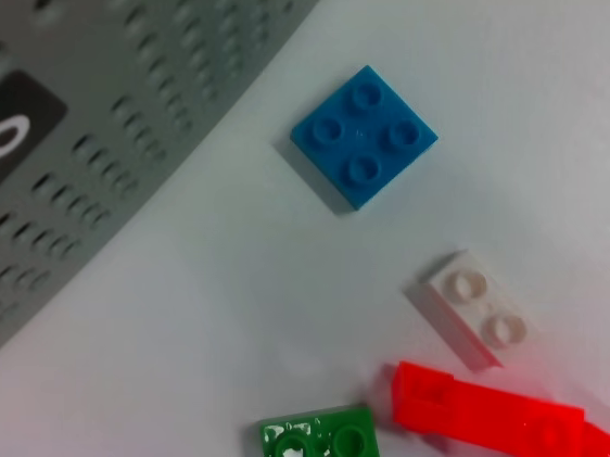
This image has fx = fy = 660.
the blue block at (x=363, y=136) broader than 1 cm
yes
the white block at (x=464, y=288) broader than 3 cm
no
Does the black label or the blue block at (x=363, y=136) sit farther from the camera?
blue block
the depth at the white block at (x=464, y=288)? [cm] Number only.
18.8
